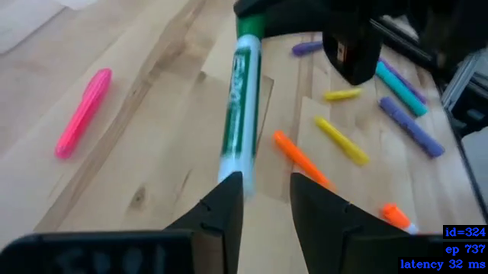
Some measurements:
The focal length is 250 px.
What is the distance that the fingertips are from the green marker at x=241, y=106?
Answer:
4.4 centimeters.
